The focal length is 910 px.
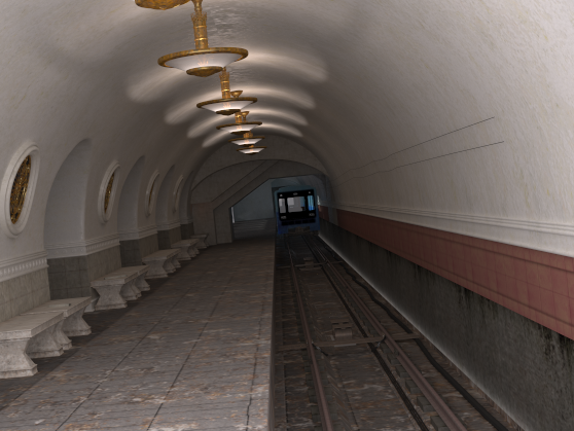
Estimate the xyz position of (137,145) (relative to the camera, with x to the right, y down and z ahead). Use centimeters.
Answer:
(-308, -144, 1858)

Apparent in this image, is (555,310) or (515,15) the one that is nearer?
(515,15)

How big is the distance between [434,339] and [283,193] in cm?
3211

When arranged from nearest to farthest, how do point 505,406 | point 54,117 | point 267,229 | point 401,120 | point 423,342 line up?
point 505,406, point 54,117, point 401,120, point 423,342, point 267,229

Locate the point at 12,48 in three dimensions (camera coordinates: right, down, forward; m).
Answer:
(-2.65, -1.61, 8.66)

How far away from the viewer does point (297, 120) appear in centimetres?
2499

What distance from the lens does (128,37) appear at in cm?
1118

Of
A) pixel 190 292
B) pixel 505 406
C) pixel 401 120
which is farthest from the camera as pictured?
pixel 190 292

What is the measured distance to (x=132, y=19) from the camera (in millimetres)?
10442

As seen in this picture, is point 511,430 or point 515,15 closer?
point 515,15

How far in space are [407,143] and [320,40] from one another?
2383mm

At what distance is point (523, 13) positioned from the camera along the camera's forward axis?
20.5 feet

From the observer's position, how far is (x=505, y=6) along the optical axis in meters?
6.40

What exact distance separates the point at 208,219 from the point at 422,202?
878 inches

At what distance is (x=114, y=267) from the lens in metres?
18.1

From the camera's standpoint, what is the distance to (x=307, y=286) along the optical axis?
90.8 ft

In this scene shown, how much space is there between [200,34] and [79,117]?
356 centimetres

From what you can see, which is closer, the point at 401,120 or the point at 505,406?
the point at 505,406

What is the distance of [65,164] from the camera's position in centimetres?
1502

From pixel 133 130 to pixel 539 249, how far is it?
1062cm

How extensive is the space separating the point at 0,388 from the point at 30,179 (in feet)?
11.1

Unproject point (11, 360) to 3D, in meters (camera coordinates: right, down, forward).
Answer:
(-2.97, 1.57, 9.72)

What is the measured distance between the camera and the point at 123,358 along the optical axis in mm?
10279
